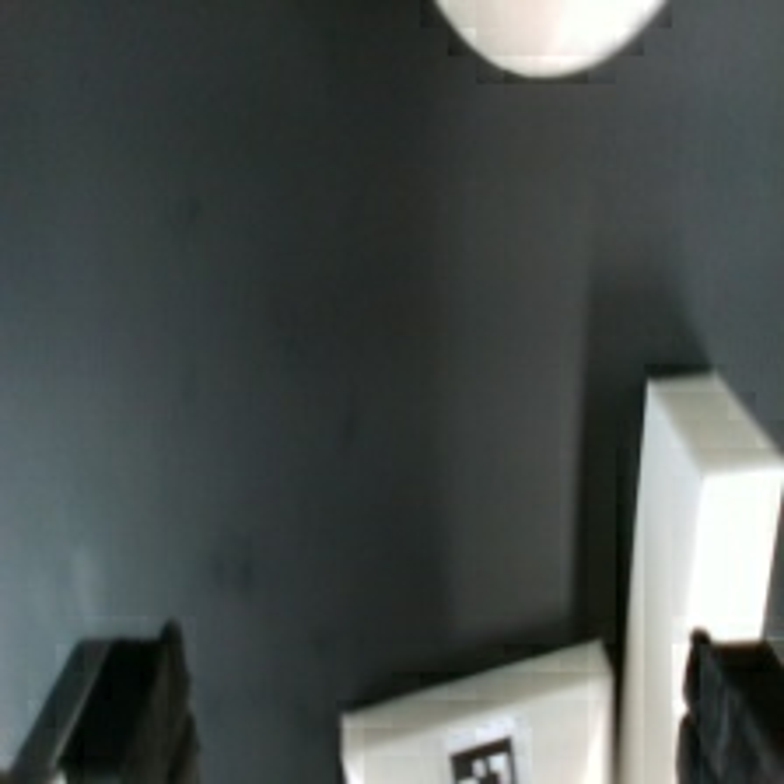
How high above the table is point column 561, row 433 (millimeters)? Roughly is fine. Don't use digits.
Zero millimetres

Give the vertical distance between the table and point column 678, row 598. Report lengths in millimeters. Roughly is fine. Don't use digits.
Twenty-six millimetres

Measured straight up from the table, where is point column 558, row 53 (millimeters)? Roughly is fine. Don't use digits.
Forty-five millimetres

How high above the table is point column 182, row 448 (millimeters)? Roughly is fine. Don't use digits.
Zero millimetres

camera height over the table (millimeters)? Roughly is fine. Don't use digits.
One hundred forty millimetres

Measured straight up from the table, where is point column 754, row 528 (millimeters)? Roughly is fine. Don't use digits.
Thirty-one millimetres

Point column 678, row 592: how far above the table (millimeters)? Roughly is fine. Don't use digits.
Twenty-six millimetres

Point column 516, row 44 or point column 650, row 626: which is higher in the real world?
Point column 516, row 44

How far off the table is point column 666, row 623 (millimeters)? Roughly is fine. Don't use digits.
Twenty-three millimetres

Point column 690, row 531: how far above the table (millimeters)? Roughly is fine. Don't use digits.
Twenty-eight millimetres

